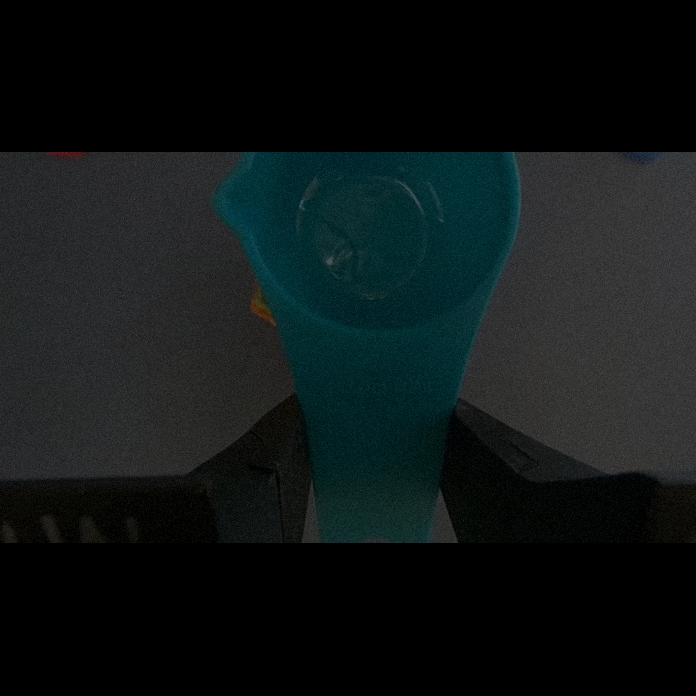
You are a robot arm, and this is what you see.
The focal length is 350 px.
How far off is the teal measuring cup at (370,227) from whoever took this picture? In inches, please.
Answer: About 4.2 in.
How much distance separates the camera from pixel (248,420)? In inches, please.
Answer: About 8.4 in.
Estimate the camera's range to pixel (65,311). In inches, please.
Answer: About 8.2 in.
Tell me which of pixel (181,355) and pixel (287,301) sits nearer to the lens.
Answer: Pixel (287,301).
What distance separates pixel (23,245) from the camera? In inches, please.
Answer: About 8.3 in.
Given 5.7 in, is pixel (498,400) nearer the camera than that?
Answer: Nope.
